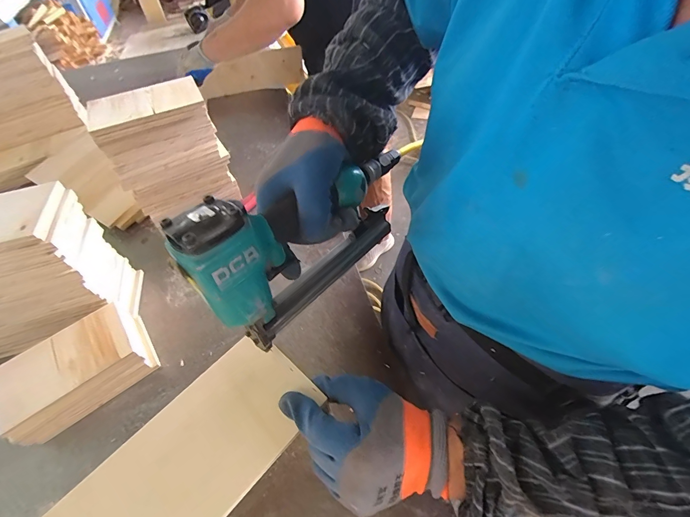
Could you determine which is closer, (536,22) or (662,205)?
(662,205)

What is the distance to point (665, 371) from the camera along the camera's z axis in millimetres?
204

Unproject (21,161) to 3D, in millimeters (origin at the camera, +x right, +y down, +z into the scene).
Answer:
(-894, -268, 922)

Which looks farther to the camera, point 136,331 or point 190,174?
point 190,174

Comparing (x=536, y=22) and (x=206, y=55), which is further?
(x=206, y=55)

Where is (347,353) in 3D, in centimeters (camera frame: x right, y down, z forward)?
(0.4, 15.9, 56.0)

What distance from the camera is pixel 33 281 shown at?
0.497 m

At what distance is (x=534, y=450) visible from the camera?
0.874 feet

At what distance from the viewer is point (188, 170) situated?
0.650 meters

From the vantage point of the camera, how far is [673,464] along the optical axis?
231 mm

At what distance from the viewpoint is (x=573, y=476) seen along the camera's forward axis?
251mm

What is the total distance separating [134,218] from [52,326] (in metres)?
0.279

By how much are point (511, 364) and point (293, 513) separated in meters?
0.333

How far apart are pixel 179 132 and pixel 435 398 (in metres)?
0.620

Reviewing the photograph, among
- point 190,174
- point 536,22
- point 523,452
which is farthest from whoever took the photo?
point 190,174

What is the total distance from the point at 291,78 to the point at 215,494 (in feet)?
3.964

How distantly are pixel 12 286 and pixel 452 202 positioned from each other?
0.626 m

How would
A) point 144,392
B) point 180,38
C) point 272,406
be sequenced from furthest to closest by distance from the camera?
1. point 180,38
2. point 144,392
3. point 272,406

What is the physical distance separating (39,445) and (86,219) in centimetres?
34.9

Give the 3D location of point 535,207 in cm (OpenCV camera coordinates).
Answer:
(12.3, -3.3, 21.6)

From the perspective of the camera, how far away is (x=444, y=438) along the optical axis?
29.6cm

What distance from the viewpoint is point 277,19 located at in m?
0.781

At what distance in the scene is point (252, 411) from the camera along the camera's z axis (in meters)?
0.330
